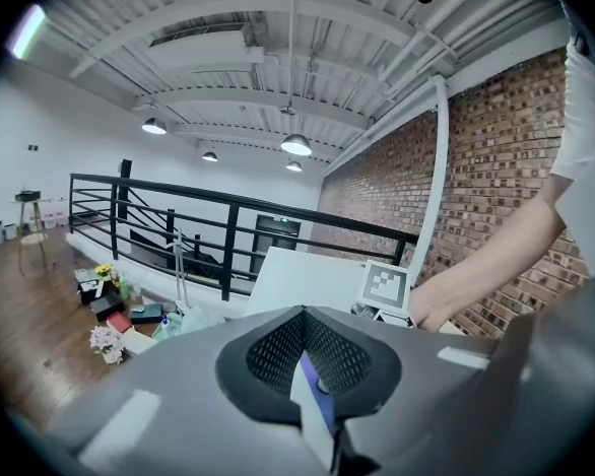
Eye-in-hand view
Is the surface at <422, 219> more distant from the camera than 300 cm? nope
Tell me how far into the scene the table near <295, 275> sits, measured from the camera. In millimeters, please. 526 mm.
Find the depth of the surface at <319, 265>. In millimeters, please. I'd estimate 670 mm.
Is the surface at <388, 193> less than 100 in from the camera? yep
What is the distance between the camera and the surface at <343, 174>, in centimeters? Around 365.4 cm.
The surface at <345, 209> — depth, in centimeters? I'd say 315.4 cm.
